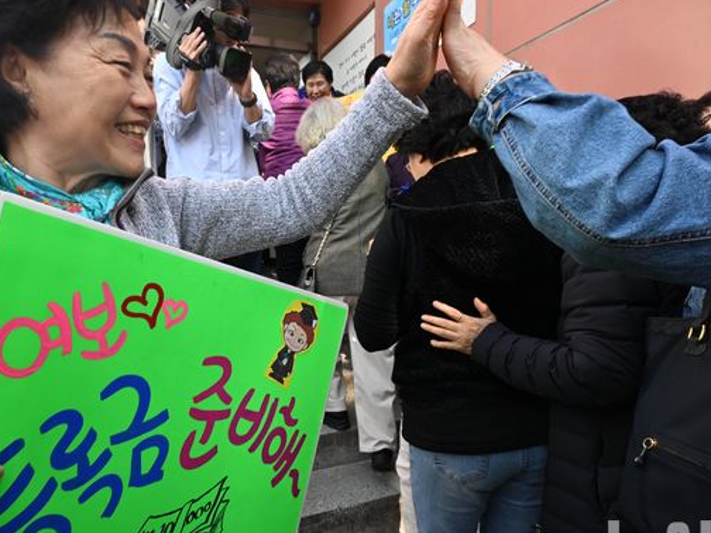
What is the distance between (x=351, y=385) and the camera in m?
3.48

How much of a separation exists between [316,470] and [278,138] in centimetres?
193

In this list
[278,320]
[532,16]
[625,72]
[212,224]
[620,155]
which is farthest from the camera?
[532,16]

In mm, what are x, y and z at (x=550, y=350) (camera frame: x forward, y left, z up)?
(1231, -470, -203)

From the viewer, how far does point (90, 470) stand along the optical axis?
0.67 meters

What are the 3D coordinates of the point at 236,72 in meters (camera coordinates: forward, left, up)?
(2.33, 0.55, 0.90)

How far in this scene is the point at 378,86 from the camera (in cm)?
100

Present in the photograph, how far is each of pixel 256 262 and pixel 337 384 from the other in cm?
80

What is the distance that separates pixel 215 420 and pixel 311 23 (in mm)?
7221

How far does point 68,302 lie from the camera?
0.62 metres

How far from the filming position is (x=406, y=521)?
1902 mm

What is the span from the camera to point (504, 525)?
144cm

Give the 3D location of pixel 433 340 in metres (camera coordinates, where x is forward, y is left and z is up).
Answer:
(1.34, -0.21, -0.20)

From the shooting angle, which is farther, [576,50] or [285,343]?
[576,50]

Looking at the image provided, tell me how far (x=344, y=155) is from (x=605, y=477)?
0.91 m

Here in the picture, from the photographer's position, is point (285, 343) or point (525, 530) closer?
point (285, 343)

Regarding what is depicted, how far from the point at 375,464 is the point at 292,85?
2499 millimetres

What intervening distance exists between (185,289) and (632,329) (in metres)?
0.95

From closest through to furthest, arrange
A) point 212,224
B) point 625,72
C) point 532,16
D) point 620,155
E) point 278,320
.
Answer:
point 620,155
point 278,320
point 212,224
point 625,72
point 532,16

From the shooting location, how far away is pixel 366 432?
259 centimetres

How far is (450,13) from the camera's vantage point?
92cm

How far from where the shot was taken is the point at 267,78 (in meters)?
3.66

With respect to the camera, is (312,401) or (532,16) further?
(532,16)
